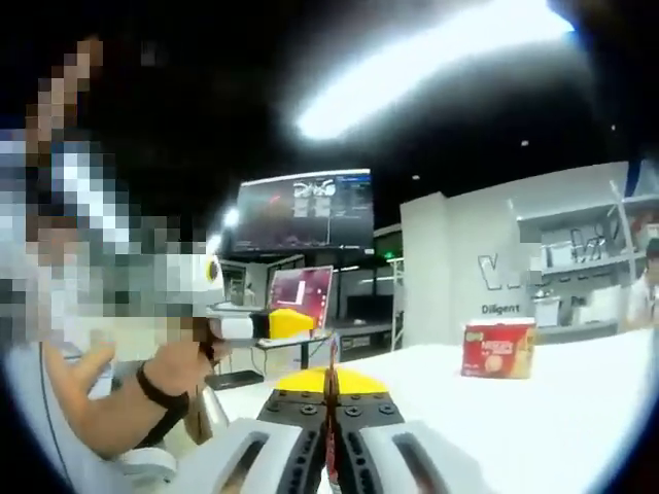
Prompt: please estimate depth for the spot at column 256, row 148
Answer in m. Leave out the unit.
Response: 2.183

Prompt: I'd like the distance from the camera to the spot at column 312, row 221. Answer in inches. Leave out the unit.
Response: 32.4

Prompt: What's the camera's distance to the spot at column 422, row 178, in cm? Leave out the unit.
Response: 254.2

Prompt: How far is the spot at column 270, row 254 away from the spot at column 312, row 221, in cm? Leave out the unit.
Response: 21.9

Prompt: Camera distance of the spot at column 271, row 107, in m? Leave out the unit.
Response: 1.626

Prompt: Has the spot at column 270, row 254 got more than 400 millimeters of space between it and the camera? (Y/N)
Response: Y

